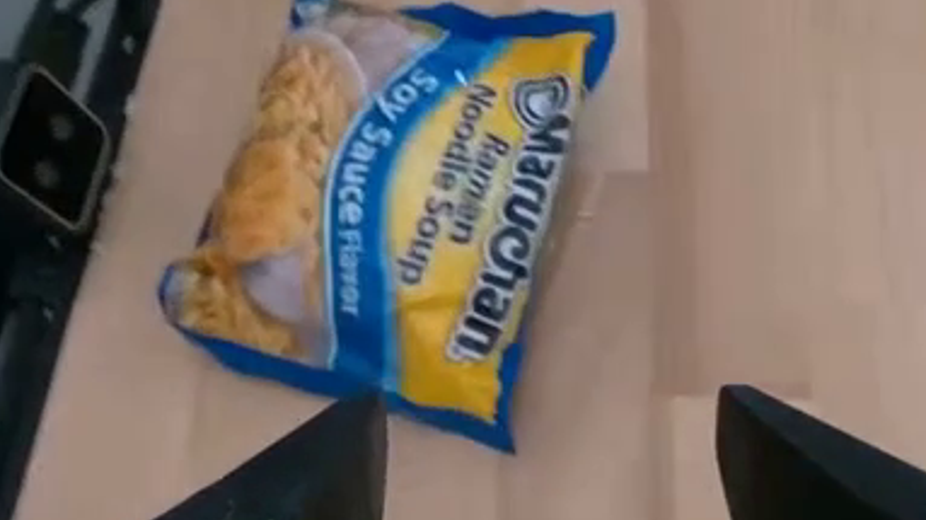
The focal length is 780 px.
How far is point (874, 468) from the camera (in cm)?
7.8
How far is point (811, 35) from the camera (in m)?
0.278
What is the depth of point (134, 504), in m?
0.237
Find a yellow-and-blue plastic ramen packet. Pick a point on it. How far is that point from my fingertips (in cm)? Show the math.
Where the fingertips would meet: at (562, 413), depth ≈ 10.9 cm
Yellow-and-blue plastic ramen packet: at (351, 284), depth ≈ 21.7 cm
Ahead = object depth - fingertip depth = 21.7 - 10.9 = 10.8 cm
Right of the fingertips ≈ -4.8 cm
Down from the fingertips ≈ -1.8 cm
Total distance = √(ahead² + right² + down²) = √(10.8² + (-4.8)² + (-1.8)²) = 12.0 cm
